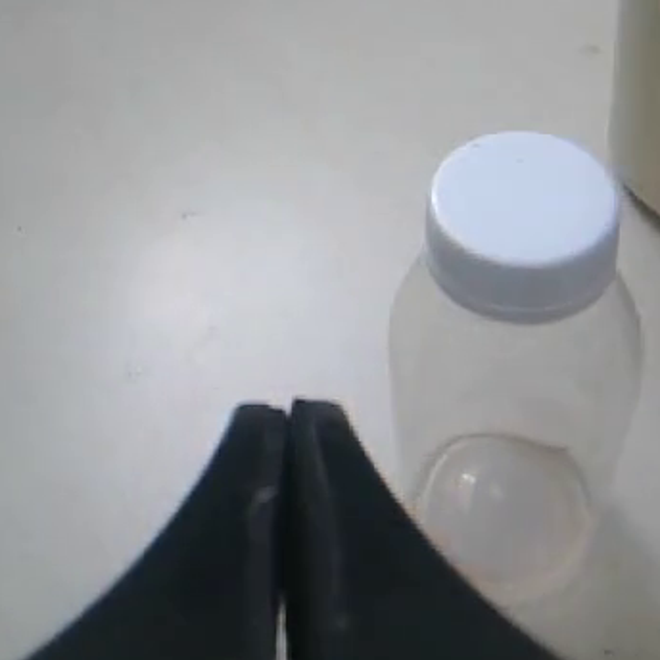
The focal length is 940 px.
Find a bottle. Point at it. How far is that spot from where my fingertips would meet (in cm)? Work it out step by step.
Where the fingertips would meet: at (290, 468), depth ≈ 12.0 cm
Bottle: at (517, 338), depth ≈ 19.9 cm
Forward = object depth - fingertip depth = 19.9 - 12.0 = 7.9 cm
Right of the fingertips ≈ 4.7 cm
Down from the fingertips ≈ -0.6 cm
Straight-line distance = sqrt(forward^2 + right^2 + down^2) = sqrt(7.9^2 + 4.7^2 + (-0.6)^2) = 9.2 cm
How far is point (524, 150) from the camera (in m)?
0.203
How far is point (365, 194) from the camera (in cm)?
40.8
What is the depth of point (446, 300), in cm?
20.4
